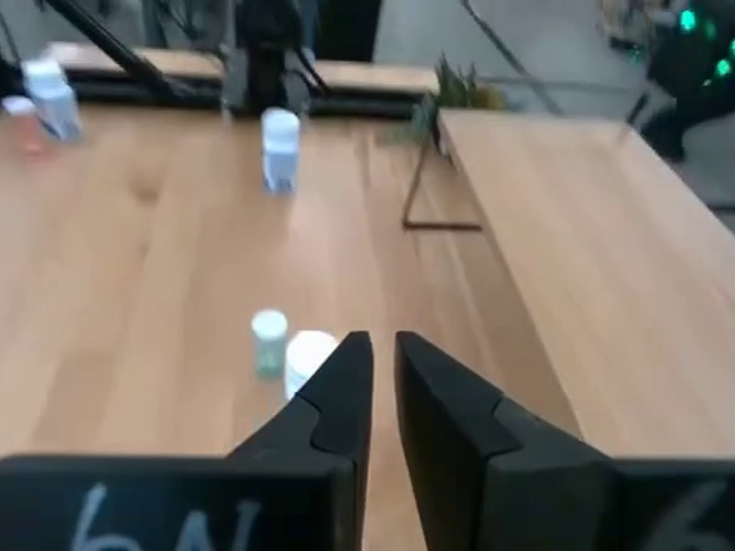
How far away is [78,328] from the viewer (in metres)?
0.412

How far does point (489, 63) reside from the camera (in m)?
3.231

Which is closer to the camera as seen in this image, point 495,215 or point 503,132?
point 495,215

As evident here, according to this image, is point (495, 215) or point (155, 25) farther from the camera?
point (155, 25)

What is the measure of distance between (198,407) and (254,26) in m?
0.483

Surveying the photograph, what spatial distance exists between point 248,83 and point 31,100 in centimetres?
27.3

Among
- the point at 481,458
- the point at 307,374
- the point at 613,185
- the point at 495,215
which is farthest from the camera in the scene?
the point at 613,185

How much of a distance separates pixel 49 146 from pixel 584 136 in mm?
607

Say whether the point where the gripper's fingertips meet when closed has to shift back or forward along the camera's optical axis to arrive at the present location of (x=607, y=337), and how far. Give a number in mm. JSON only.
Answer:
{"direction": "forward", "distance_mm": 189}

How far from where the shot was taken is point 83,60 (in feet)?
2.403

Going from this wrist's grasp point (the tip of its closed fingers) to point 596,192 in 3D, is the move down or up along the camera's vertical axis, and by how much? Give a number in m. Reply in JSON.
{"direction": "up", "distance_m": 0.085}

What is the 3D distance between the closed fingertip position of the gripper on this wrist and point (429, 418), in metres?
0.030

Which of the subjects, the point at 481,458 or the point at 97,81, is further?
the point at 97,81

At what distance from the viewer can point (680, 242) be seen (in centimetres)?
37.7

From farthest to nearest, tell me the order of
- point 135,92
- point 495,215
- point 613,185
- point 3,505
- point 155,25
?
point 155,25, point 135,92, point 613,185, point 495,215, point 3,505

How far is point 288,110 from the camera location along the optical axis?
0.701 meters

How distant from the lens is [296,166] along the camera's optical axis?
0.580 meters

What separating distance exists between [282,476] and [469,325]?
0.467 m

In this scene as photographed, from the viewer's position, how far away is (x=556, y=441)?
2.52 inches

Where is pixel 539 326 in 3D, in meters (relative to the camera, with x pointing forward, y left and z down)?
(0.297, -0.100, 0.030)

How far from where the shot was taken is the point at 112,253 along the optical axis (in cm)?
47.8

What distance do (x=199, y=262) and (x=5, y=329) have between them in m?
0.177

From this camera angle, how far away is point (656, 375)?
0.932ft

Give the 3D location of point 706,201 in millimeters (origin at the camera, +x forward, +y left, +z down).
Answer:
(2436, -1600, -353)

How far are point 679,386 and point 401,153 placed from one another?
48.4 centimetres

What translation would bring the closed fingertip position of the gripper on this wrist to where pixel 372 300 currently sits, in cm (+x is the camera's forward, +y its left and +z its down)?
(38.1, -0.2, 0.7)

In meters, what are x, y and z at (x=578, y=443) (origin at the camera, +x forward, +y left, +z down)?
(0.063, -0.026, 0.021)
